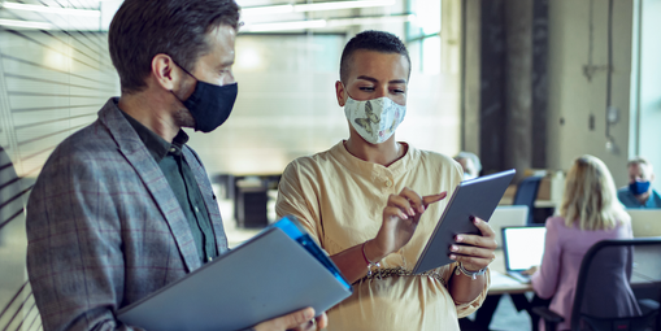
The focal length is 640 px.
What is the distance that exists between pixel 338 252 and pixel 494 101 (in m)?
6.56

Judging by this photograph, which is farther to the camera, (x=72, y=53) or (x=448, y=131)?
(x=448, y=131)

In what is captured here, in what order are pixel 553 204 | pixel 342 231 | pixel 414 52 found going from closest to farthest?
pixel 342 231, pixel 553 204, pixel 414 52

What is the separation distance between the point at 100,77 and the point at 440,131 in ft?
17.3

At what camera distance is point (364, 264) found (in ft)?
4.28

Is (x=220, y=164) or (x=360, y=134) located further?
(x=220, y=164)

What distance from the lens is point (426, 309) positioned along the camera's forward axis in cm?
139

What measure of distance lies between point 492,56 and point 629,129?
2219mm

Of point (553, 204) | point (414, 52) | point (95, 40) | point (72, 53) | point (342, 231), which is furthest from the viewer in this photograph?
point (414, 52)

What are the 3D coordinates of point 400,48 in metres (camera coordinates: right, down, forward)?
(0.16, -0.27, 1.46)

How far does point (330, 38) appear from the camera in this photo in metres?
7.13

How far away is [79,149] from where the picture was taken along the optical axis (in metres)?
0.92

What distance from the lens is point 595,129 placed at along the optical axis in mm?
6202

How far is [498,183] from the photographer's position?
1.32 meters

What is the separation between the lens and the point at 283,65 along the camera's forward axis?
7.03 m

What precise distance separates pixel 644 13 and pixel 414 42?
8.53 feet

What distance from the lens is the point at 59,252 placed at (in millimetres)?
876

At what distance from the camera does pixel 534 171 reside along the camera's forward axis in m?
6.49

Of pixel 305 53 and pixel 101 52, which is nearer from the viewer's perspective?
pixel 101 52

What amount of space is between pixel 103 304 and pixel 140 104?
0.33 metres

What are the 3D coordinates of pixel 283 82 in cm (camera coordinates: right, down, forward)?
(-52, -92, 705)

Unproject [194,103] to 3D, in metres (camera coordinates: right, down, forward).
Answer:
(-0.23, -0.10, 1.05)

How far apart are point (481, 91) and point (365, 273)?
21.4ft
